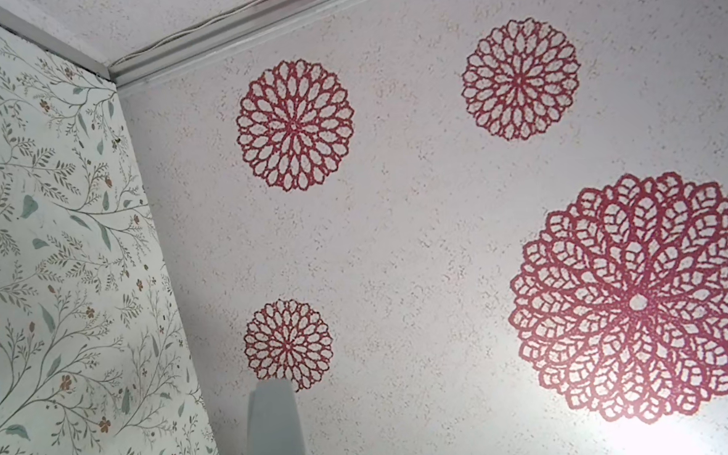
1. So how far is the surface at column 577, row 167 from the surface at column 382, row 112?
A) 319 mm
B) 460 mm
A) 319 mm
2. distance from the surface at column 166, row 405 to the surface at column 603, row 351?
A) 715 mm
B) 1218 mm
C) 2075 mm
A) 715 mm
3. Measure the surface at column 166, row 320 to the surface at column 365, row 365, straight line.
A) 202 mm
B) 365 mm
B) 365 mm
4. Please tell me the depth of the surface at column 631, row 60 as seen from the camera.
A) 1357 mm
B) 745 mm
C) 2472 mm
B) 745 mm
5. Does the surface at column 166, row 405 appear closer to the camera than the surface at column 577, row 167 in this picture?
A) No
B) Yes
B) Yes
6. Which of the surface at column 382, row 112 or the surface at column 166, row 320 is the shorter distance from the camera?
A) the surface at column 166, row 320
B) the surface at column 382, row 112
A) the surface at column 166, row 320
